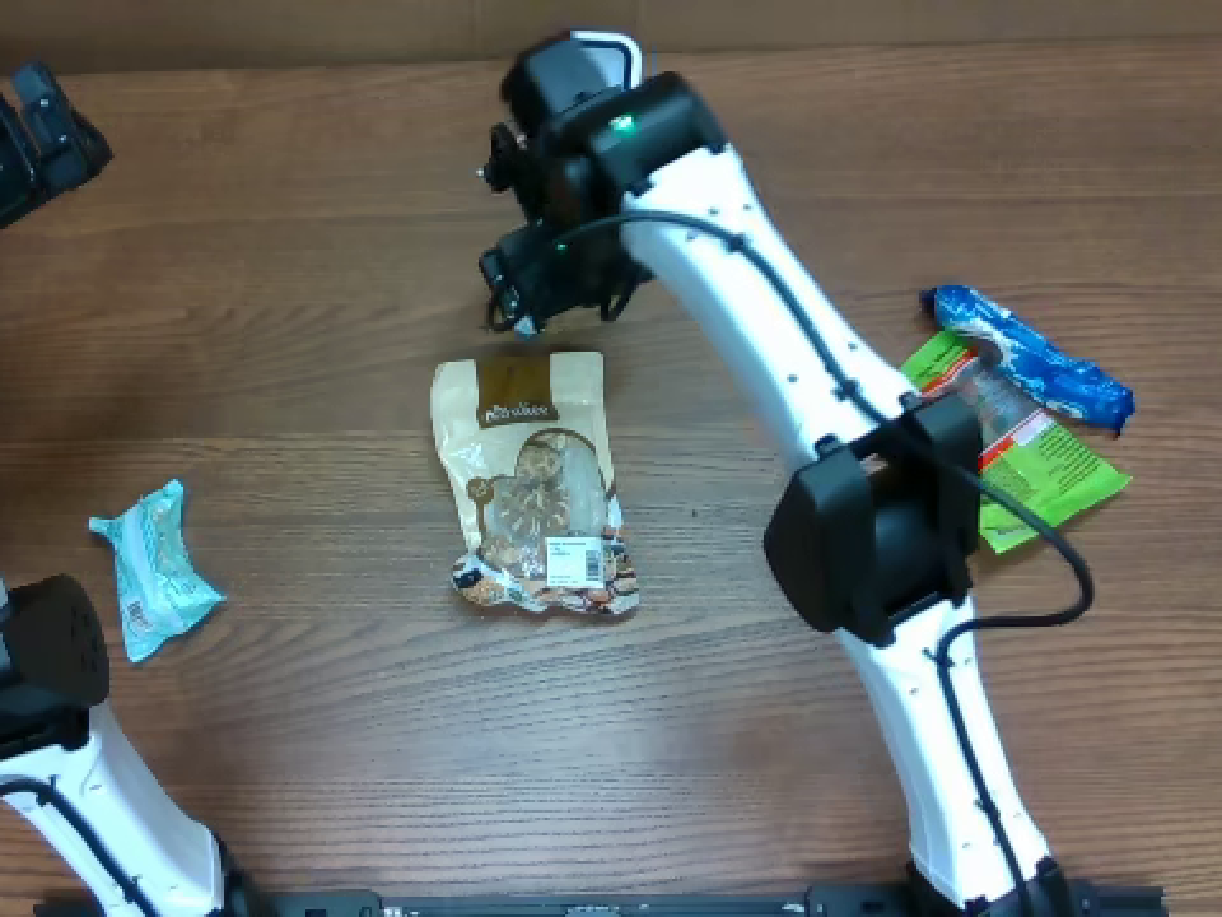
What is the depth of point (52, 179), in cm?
60.0
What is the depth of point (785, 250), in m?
0.591
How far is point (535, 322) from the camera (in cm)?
81.3
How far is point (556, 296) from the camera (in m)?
0.791
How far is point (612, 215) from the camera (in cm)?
64.4
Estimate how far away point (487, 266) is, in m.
0.809
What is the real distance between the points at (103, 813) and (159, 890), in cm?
8.3
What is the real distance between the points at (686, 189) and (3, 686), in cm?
40.1
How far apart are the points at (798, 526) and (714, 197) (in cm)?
17.5
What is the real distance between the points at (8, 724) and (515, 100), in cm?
46.0
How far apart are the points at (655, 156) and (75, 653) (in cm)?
37.9
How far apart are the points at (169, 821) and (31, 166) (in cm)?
36.2
